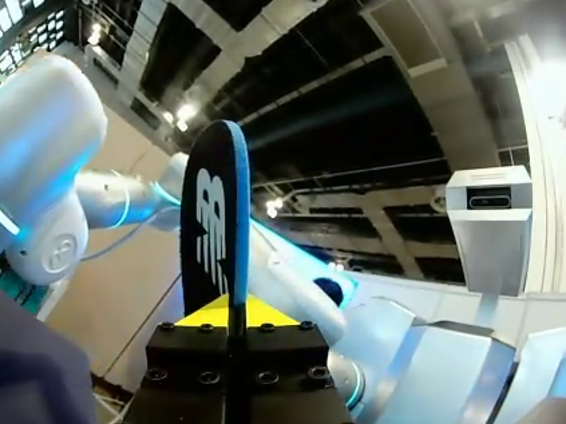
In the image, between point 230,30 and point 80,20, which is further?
point 80,20

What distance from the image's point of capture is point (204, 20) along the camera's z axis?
4.632 meters

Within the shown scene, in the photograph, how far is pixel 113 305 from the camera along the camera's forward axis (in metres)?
1.730

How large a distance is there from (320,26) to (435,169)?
341.5 centimetres

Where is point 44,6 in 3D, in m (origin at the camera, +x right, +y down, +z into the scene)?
(-5.970, -5.312, 3.799)

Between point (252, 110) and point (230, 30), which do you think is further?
point (252, 110)

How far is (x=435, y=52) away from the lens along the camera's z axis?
3401mm

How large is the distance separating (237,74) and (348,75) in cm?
248.6

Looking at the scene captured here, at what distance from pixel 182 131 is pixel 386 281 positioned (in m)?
6.828

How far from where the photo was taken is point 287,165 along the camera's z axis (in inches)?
274.92

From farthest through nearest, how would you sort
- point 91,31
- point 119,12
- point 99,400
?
point 91,31
point 119,12
point 99,400

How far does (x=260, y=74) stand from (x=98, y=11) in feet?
16.864

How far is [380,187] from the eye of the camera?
6.131 m

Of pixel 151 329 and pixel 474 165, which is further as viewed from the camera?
pixel 474 165

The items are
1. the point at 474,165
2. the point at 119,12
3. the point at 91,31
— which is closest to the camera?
the point at 474,165

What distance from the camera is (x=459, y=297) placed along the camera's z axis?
2.188m

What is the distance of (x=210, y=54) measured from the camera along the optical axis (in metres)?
5.318

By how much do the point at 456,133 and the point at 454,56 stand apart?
141.6cm

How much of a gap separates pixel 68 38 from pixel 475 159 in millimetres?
10941

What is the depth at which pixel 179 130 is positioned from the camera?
7.484 metres

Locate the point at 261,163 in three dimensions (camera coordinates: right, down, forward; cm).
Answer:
(-55.3, -126.0, 733.9)

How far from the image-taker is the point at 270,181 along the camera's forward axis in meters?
7.654

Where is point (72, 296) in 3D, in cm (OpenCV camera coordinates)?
(-149.8, 66.8, 159.0)
